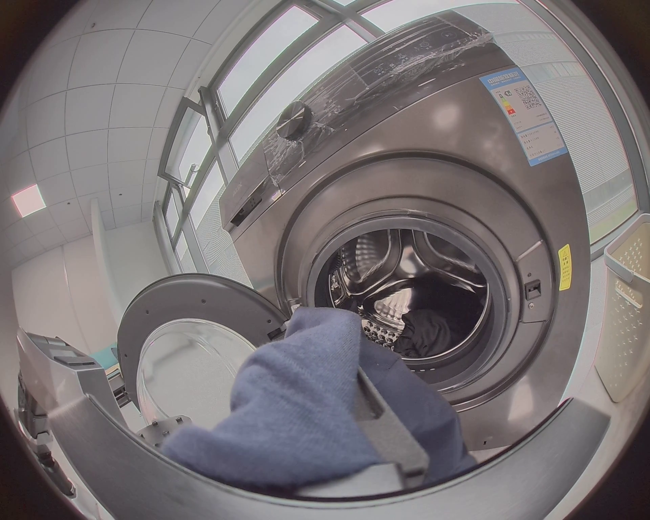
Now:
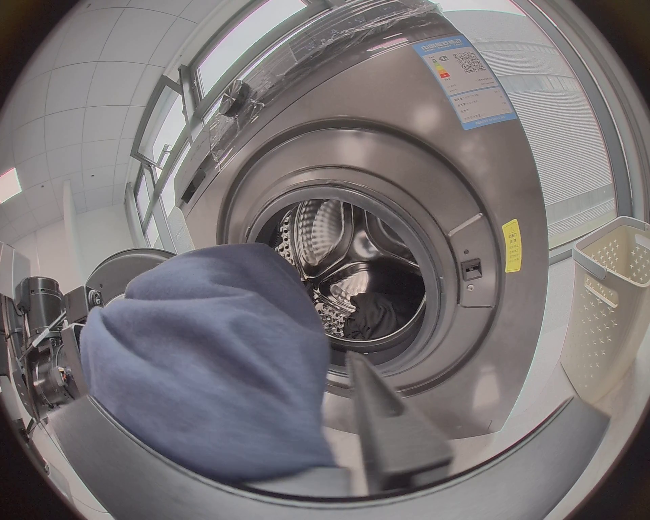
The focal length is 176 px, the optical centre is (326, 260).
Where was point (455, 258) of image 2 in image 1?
[520, 280]
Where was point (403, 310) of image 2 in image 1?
[455, 326]
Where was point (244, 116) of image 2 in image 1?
[310, 140]
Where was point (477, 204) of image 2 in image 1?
[538, 232]
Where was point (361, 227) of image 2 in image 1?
[407, 244]
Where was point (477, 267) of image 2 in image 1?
[537, 287]
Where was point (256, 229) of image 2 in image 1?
[324, 256]
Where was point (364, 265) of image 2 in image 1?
[410, 281]
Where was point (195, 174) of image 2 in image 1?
[249, 198]
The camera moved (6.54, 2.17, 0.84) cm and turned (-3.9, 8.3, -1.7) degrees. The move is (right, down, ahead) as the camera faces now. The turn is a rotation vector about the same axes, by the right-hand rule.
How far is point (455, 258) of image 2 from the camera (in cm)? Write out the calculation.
Match in image 1: (520, 280)
Lens distortion: too large to triangulate
Depth ≈ 16.3 cm
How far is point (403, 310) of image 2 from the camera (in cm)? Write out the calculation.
Match in image 1: (455, 326)
Lens distortion: too large to triangulate
Depth ≈ 33.9 cm
